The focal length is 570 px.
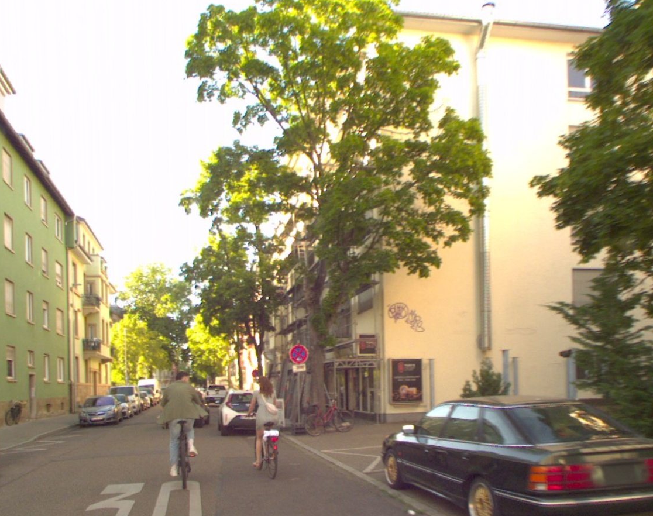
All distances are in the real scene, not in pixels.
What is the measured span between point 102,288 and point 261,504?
4317 cm

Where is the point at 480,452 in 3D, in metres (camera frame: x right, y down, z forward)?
(1.62, 2.02, 5.81)

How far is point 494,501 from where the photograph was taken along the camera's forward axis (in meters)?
5.38

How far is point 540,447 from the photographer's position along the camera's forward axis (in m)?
5.09

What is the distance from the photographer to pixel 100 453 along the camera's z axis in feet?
42.2

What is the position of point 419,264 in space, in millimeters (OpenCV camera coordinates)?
(3091, 308, 19702)

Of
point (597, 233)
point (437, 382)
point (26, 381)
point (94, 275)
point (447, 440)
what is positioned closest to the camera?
point (447, 440)

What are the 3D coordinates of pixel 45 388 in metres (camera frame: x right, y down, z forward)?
(-15.74, 7.07, 30.09)

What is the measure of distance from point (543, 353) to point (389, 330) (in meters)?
6.10

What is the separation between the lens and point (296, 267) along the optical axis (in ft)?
64.7

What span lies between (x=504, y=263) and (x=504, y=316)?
194 cm

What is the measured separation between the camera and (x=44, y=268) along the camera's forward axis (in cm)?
3077

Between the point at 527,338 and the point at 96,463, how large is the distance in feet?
52.3

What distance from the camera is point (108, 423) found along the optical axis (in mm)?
25371

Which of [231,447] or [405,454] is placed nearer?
[405,454]

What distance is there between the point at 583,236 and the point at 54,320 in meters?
31.2

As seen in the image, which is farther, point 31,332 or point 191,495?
point 31,332

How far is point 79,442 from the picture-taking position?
16.0m

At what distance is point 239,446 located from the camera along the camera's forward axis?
14421 millimetres

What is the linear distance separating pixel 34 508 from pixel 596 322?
8.84m

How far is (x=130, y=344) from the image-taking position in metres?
71.0

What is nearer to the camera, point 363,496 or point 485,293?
point 363,496

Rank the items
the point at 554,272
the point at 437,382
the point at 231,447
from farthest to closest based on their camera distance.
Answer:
the point at 554,272 > the point at 437,382 > the point at 231,447
